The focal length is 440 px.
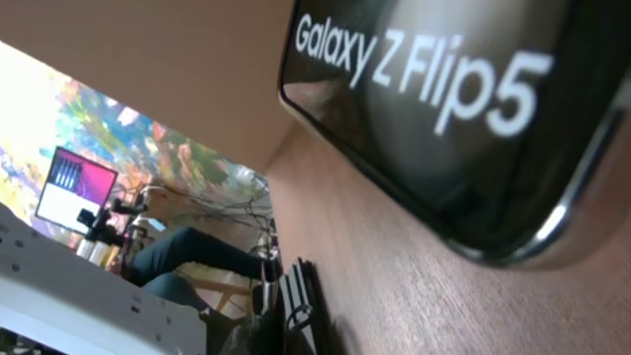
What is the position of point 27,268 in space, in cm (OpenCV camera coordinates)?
(-18.7, 5.9, 26.5)

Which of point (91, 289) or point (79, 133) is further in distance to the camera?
point (79, 133)

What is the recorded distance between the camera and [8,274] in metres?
0.254

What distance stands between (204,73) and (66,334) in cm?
56.6

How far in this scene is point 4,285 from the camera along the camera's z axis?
25.4 centimetres

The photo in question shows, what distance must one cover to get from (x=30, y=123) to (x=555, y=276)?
2493 millimetres

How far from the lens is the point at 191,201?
2392 millimetres

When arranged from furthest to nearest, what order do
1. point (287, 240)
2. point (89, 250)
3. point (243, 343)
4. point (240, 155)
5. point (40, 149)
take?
point (40, 149)
point (89, 250)
point (240, 155)
point (287, 240)
point (243, 343)

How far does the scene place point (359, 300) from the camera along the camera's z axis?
1.529 feet

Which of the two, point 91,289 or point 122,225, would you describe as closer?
point 91,289

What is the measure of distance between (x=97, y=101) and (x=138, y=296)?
85.33 inches

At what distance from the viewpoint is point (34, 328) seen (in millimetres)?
275

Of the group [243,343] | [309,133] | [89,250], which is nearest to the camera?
[243,343]

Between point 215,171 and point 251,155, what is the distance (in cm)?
168.7

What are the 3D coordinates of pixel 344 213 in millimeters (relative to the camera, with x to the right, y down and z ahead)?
(35, 46, 563)

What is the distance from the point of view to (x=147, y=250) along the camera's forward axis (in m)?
1.777

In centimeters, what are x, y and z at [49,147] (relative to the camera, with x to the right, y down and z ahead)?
(-143.2, -16.3, 221.8)

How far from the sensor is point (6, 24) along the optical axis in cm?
64.6

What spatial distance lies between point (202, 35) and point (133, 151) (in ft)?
5.917

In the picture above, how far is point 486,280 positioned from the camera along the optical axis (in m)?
0.349

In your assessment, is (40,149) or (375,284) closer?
(375,284)

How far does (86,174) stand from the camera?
2.156 meters

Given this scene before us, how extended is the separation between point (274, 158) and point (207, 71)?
0.212m
